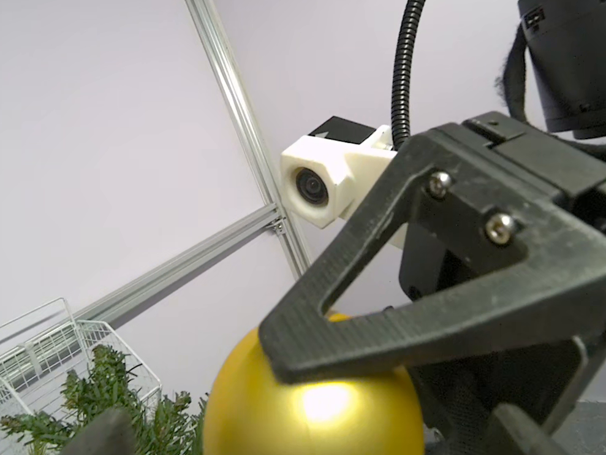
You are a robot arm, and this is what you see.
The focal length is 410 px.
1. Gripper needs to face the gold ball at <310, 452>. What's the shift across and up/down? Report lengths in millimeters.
right: 2 / down: 1
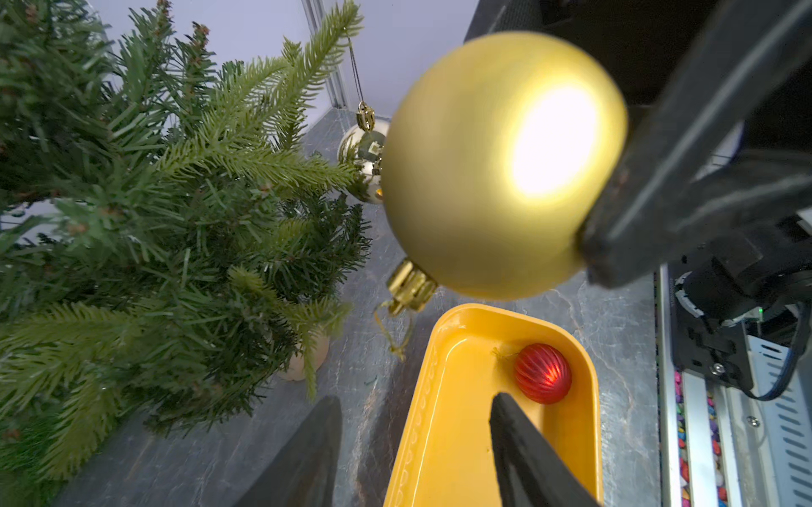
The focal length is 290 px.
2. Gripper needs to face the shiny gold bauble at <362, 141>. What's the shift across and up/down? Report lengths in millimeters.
left: 33 / up: 61
